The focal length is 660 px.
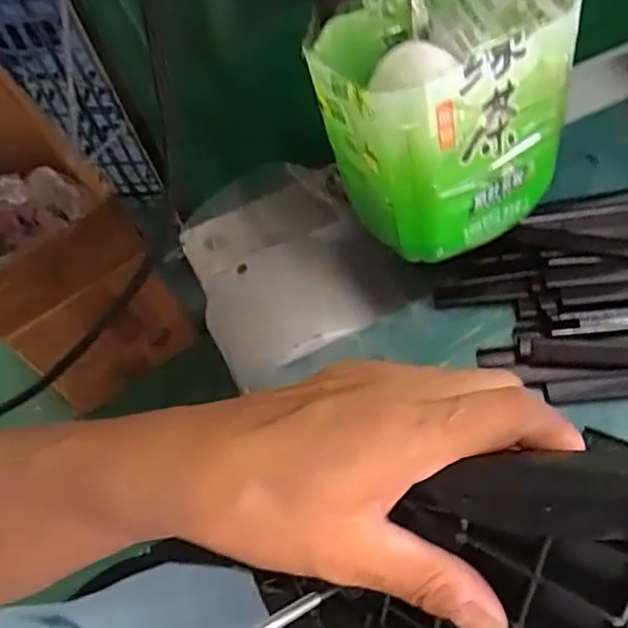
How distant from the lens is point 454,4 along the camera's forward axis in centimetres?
29.4

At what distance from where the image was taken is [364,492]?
0.607 feet

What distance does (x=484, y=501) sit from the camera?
0.19 metres

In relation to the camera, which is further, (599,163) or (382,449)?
(599,163)

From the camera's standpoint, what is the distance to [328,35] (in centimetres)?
31.2

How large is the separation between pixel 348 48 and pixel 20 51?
1186mm

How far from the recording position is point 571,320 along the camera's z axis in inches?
12.75

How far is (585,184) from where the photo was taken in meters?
0.39

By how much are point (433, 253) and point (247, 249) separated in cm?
11.7

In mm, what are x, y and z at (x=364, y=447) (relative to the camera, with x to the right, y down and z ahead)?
(14, 38, 182)

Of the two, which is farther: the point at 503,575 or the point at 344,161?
the point at 344,161

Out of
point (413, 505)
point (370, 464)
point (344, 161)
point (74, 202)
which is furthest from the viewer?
point (74, 202)

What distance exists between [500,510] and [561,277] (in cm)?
19.1

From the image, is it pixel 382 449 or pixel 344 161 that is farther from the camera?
pixel 344 161

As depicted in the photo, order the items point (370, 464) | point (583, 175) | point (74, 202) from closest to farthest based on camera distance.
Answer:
point (370, 464) → point (583, 175) → point (74, 202)

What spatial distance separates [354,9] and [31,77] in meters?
1.26

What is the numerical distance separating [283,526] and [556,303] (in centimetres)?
21.2

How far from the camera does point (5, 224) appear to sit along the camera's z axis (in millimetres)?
1234

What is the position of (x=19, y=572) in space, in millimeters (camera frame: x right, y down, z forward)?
(-115, 104, 268)

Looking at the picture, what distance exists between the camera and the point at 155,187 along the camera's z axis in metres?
1.61

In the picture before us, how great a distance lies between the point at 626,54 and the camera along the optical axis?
0.45 m

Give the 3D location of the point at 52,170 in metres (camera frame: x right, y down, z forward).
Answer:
(-0.436, -0.233, 1.256)

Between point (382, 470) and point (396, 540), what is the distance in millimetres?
26
